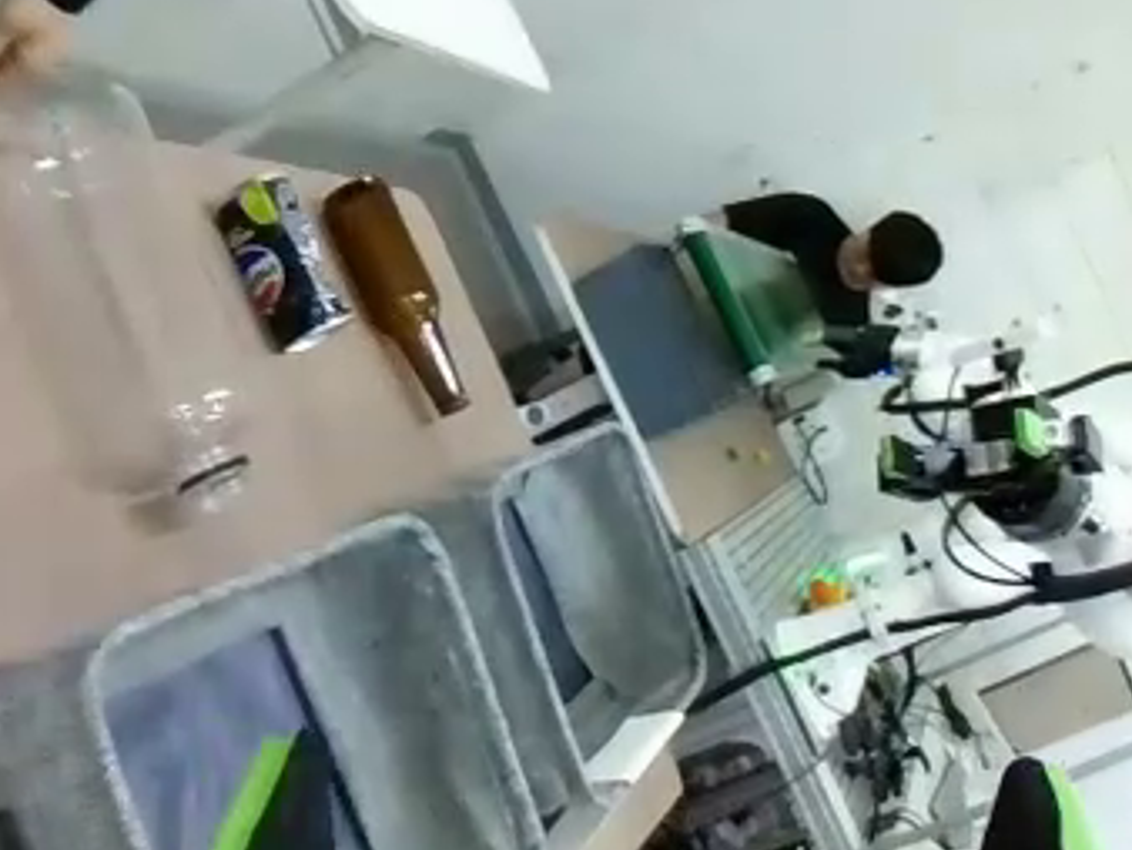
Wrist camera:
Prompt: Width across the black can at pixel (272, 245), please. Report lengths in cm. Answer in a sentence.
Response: The width across the black can at pixel (272, 245) works out to 5.7 centimetres.

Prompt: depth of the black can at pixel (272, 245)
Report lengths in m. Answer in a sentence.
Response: The black can at pixel (272, 245) appears at a camera distance of 0.764 metres.

